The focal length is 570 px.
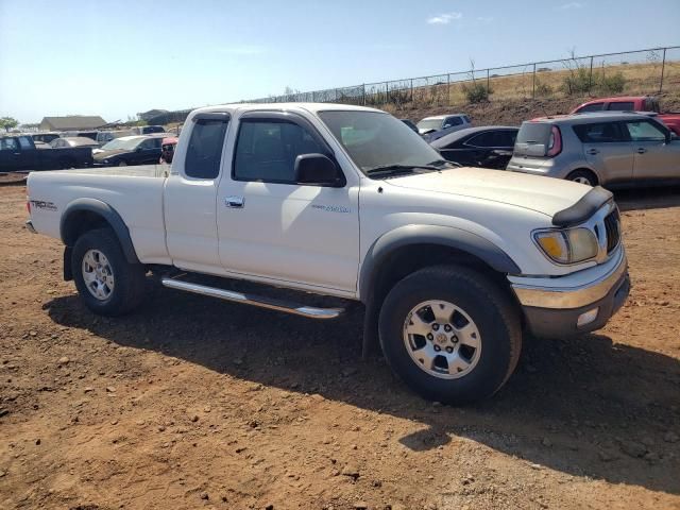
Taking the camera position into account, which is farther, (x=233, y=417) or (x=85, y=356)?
(x=85, y=356)

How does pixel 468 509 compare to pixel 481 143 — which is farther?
pixel 481 143

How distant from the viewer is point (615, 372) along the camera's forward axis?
13.2 feet

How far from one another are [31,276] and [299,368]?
4667 millimetres

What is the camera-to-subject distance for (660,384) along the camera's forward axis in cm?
380

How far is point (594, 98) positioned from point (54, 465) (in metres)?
28.6

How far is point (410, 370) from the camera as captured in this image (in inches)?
147

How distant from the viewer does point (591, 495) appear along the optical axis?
2773 millimetres

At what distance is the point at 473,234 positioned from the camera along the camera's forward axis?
343 cm

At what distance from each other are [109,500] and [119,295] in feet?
9.07

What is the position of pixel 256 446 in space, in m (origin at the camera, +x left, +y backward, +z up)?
(0.49, -3.36, -1.13)

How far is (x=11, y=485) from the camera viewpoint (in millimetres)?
3135

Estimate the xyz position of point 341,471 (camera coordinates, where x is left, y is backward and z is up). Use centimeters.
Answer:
(-1, -308, -117)

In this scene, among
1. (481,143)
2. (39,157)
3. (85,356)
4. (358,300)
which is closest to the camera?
(358,300)

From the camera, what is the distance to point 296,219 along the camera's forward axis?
412cm

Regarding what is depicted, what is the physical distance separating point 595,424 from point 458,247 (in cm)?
133

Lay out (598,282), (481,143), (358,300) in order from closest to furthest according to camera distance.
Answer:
(598,282)
(358,300)
(481,143)

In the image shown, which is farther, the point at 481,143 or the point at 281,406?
the point at 481,143

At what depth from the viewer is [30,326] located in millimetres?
5488

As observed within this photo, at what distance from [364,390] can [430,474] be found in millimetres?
1062

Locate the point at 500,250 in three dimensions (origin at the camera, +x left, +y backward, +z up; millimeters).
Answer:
(-945, -3352, 28)

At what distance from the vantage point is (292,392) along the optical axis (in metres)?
4.02

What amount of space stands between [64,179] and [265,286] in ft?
7.51
